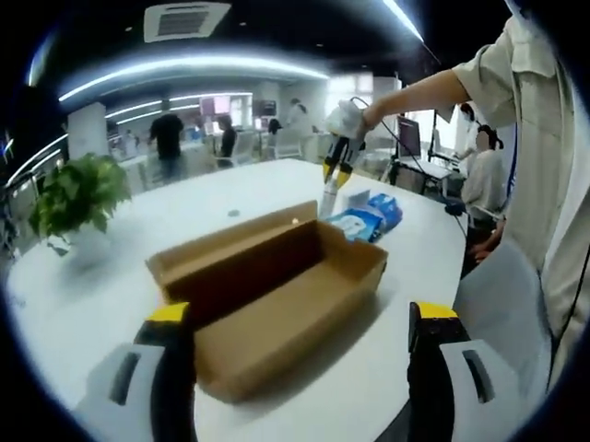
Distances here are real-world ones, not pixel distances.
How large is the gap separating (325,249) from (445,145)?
14.631 feet

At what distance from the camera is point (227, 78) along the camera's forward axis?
3056mm

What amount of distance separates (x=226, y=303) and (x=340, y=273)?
21.1 cm

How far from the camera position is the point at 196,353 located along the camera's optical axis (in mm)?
193

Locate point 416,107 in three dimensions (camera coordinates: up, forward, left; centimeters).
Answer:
(24.4, 31.7, -24.8)

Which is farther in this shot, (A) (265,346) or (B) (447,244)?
(B) (447,244)

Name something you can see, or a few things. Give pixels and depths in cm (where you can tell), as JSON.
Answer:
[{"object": "open brown cardboard shoe box", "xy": [277, 285], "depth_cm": 32.6}, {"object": "potted plant", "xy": [79, 193]}, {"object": "pale shirt", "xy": [545, 184]}]

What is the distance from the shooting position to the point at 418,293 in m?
0.300

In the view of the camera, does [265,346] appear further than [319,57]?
No

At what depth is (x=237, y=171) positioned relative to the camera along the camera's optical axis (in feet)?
3.357

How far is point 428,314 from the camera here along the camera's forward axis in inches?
3.17

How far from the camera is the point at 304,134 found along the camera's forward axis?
151.19 inches

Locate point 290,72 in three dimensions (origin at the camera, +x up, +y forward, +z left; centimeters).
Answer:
(357.6, 374.2, 27.4)

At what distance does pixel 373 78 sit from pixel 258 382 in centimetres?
551.2

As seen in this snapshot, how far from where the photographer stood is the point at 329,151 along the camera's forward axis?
446mm

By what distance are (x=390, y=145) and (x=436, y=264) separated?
452.2 cm

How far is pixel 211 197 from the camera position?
684 millimetres

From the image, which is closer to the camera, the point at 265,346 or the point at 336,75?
the point at 265,346
